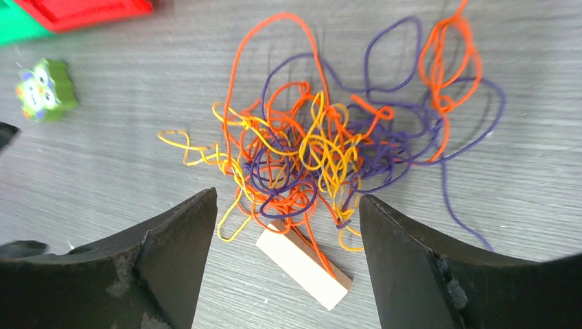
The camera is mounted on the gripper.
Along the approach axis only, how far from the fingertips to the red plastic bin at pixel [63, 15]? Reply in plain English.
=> About 0.173 m, forward only.
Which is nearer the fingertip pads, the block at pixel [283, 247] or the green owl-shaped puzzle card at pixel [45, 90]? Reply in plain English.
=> Pretty sure it's the block.
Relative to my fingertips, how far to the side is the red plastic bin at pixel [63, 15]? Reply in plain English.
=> Something like 0.191 m left.
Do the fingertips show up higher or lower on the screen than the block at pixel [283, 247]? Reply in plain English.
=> The fingertips are higher in the frame.
